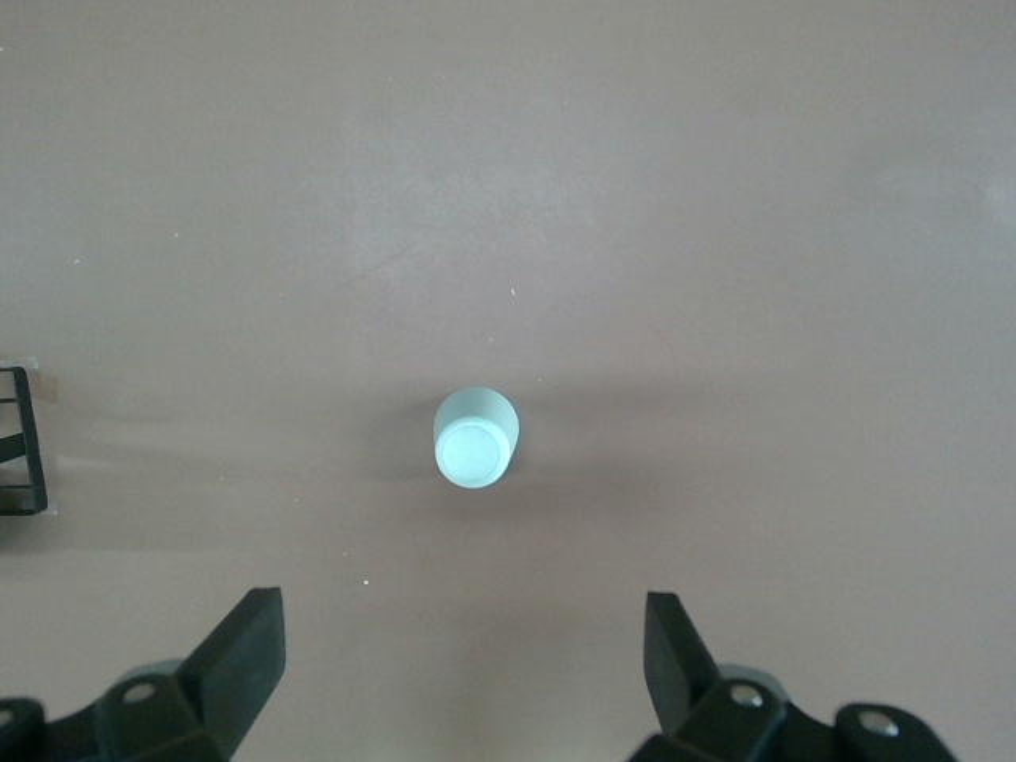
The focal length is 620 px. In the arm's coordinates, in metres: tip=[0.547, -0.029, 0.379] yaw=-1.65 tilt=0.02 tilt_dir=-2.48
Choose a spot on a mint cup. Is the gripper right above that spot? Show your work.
Mint cup: pixel (472, 438)
Spot straight below the gripper: (490, 403)
Error right in the image: about -0.014 m
Error up in the image: about -0.019 m
Image right, in the arm's axes = (cos(yaw), sin(yaw)) = (cos(-1.65), sin(-1.65)) = (-0.079, -0.997)
Image up, in the arm's axes = (-sin(yaw), cos(yaw)) = (0.997, -0.079)
Move = error right * image right + error up * image up = -0.014 * (-0.079, -0.997) + (-0.019) * (0.997, -0.079) = (-0.018, 0.015) m
Goal = tip + move = (0.547, -0.029) + (-0.018, 0.015) = (0.529, -0.014) m
Distance to move = sqrt((-0.018)^2 + 0.015^2) = 0.023 m
Lined up (within 0.02 m)? 0.023 >= 0.02, so no
